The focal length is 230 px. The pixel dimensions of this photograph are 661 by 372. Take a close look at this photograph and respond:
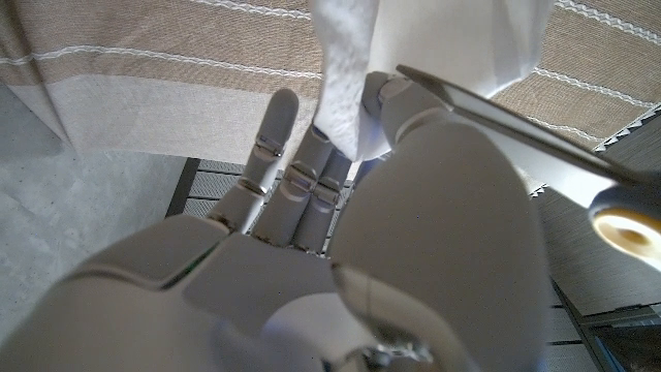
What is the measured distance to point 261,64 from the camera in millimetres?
505

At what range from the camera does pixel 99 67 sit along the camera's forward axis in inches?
19.65

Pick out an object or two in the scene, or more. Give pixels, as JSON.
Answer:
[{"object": "tissue", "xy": [413, 47]}, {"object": "scissors blade", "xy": [496, 114]}]

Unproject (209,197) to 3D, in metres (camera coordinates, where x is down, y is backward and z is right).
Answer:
(0.021, -1.442, -0.789)

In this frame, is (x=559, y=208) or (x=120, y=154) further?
(x=559, y=208)

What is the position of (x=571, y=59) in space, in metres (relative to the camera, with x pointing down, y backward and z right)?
(-0.280, -0.517, 0.533)

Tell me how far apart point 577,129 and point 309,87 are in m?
0.769

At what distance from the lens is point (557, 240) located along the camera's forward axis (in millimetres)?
1499

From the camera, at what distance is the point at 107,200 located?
87.2cm

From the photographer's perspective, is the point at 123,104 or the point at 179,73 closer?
the point at 179,73

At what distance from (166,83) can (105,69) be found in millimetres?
117

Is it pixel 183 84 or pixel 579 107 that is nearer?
pixel 183 84

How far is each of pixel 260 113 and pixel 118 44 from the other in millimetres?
292

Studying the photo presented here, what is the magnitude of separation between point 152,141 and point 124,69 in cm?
20.0

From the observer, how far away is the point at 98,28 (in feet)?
1.451

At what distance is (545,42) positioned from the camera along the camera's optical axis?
1.595 feet

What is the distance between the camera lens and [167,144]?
2.197ft

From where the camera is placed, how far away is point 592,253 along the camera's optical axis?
4.399ft
